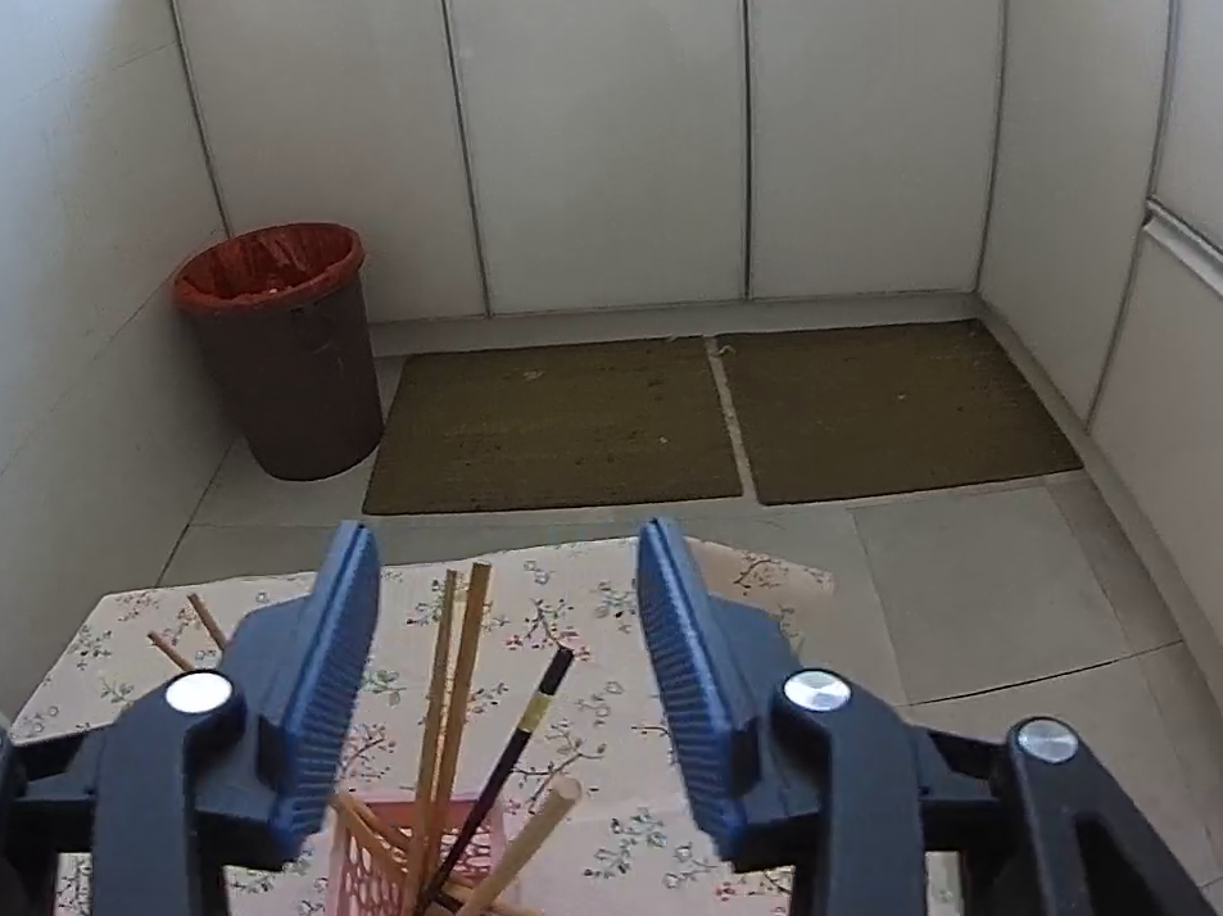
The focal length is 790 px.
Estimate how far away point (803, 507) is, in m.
0.929
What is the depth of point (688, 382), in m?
1.176
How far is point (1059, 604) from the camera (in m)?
0.713
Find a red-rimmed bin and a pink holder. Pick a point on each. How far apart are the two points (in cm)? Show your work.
Red-rimmed bin: at (277, 308), depth ~ 92.3 cm
Pink holder: at (363, 893), depth ~ 29.8 cm
Offset across the image ~ 36.7 cm
Depth offset = 92.3 - 29.8 = 62.5 cm
Straight-line distance = sqrt(offset across the image**2 + depth offset**2) = sqrt(36.7**2 + 62.5**2) = 72.5 cm
